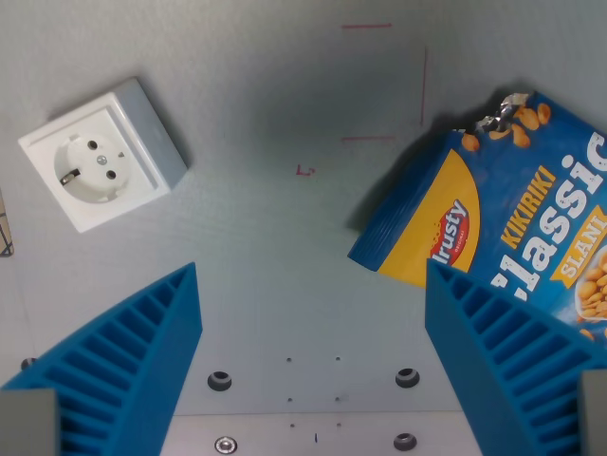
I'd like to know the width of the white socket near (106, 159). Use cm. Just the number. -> 7
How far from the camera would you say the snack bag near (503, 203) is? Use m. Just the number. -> 0.36
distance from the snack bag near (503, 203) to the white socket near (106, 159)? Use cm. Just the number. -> 24
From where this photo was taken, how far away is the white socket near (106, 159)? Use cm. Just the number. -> 34
